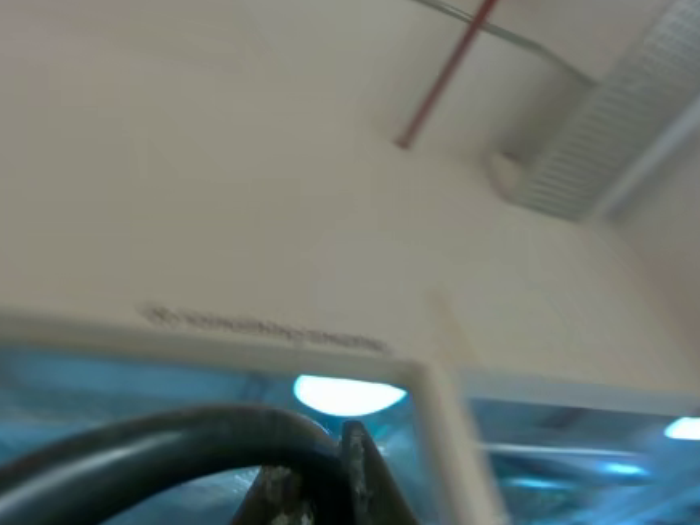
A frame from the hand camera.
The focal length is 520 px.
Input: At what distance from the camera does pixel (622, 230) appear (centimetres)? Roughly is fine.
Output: About 201 centimeters from the camera.
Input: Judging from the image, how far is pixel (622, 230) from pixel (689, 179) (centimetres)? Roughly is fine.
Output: ~28 centimeters
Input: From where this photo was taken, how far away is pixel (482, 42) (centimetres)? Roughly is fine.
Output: Estimated at 157 centimeters.
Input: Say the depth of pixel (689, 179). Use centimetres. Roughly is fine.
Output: Its depth is about 184 centimeters.
